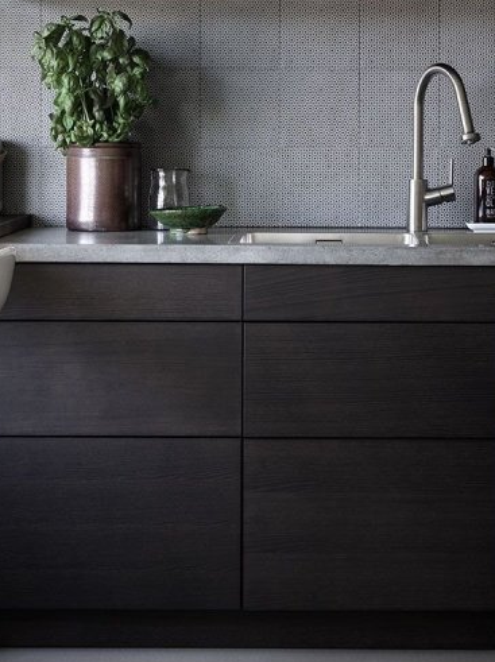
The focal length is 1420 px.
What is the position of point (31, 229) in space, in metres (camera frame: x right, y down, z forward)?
(-0.61, -0.29, 4.04)

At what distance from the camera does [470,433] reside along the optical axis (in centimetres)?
348

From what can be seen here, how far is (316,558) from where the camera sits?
3.53 m

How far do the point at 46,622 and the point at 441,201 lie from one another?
1.51 metres

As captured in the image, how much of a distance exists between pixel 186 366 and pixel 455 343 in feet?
2.16

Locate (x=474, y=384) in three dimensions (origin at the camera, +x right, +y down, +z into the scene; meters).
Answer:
(0.55, 0.13, 3.46)

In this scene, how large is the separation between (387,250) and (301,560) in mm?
787

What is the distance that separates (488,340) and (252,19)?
123 centimetres

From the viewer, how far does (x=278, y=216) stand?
13.4 feet

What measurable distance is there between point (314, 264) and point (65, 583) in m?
0.99

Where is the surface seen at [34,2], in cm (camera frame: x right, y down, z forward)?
(-62, -95, 408)

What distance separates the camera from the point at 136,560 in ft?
11.7

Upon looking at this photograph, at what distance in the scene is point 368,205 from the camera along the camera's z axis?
13.4 feet

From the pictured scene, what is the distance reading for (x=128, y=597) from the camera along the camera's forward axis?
3564 mm

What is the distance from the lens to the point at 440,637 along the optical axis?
358cm

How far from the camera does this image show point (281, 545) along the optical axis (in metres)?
3.54

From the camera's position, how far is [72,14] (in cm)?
408

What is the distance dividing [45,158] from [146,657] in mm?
1446
